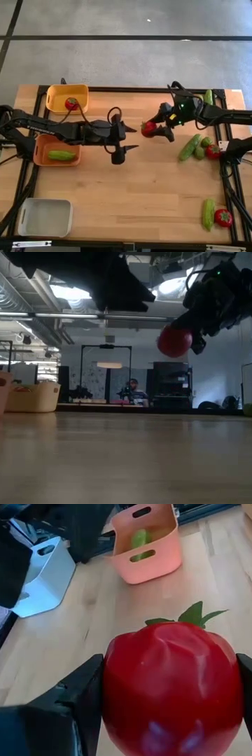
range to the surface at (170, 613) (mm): 368
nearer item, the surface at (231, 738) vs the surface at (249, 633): surface at (231, 738)
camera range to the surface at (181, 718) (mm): 74
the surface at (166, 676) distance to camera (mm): 77
